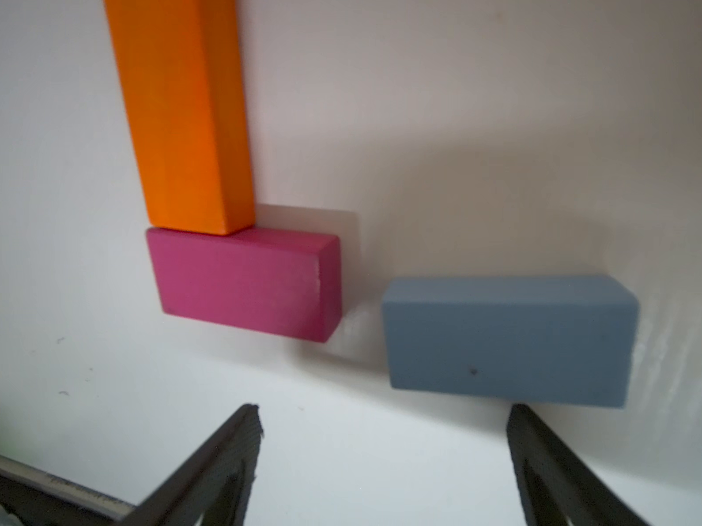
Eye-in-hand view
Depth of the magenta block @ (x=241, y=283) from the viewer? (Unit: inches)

3.6in

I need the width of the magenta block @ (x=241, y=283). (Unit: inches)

1.2in

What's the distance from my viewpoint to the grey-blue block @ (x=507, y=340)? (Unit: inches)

3.0in

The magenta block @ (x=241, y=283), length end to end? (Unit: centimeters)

6.3cm

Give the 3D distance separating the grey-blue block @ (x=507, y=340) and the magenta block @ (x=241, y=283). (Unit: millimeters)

78mm

